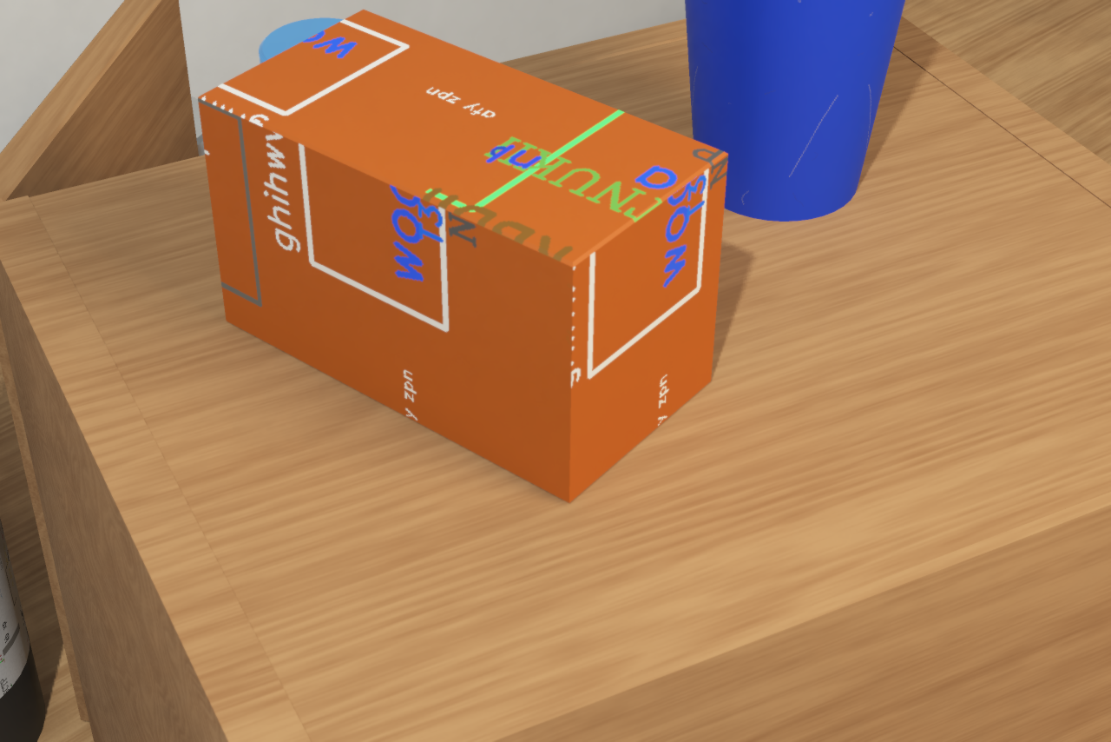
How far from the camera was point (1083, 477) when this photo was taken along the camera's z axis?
49.6 cm

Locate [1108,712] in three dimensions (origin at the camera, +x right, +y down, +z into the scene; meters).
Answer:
(0.166, 0.102, 0.552)

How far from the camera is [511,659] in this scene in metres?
0.44

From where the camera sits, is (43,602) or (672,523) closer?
(672,523)

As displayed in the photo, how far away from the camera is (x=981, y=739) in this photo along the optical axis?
20.71 inches

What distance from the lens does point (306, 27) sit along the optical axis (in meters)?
0.94

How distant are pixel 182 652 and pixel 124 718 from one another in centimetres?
18.4

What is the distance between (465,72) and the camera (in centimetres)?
51.1

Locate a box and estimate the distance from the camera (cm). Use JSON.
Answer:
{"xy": [468, 244], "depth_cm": 45.9}

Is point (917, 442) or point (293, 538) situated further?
point (917, 442)

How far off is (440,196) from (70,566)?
252 mm

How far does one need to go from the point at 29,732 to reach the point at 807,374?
1.262 feet

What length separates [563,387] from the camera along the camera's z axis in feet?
1.52

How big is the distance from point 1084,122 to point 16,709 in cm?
74.5

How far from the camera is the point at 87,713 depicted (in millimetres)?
754

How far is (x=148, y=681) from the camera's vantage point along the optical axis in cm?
52.7

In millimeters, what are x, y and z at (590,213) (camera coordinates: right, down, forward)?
(9, -39, 455)

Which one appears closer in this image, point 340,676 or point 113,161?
point 340,676
